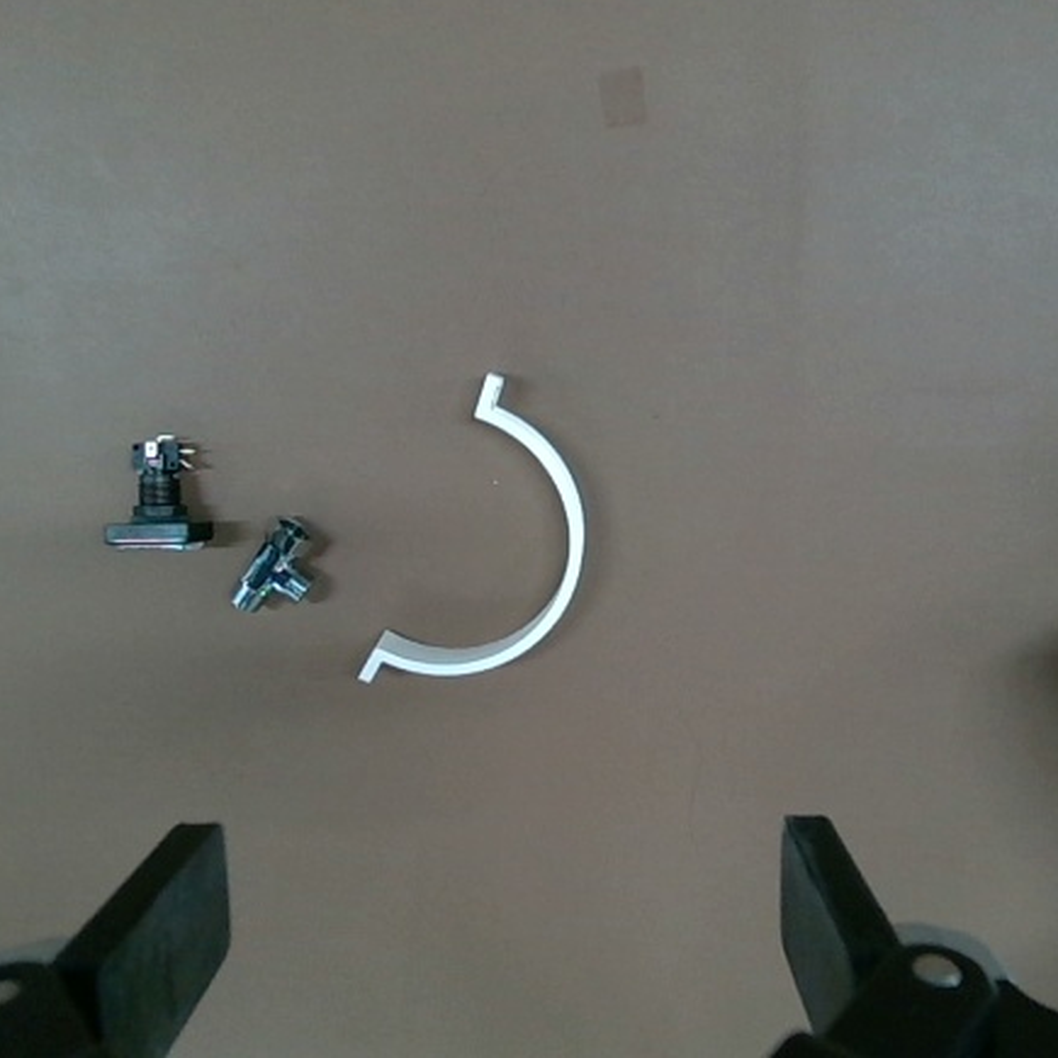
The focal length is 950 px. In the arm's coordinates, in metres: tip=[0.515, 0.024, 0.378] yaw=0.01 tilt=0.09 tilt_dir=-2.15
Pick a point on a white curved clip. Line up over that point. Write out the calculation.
White curved clip: pixel (397, 650)
Where the gripper would land: (586, 482)
Gap right in the picture ≈ -0.113 m
Gap up in the picture ≈ -0.098 m
Picture right, in the arm's axes = (cos(yaw), sin(yaw)) = (cos(0.01), sin(0.01)) = (1.000, 0.010)
Picture up, in the arm's axes = (-sin(yaw), cos(yaw)) = (-0.010, 1.000)
Move = gap right × picture right + gap up × picture up = -0.113 × (1.000, 0.010) + (-0.098) × (-0.010, 1.000) = (-0.112, -0.099) m
Goal = tip + move = (0.515, 0.024) + (-0.112, -0.099) = (0.403, -0.075) m
Length of the move = √((-0.112)² + (-0.099)²) = 0.149 m
Lined up before moving (within 0.02 m)? 0.149 ≥ 0.02, so no
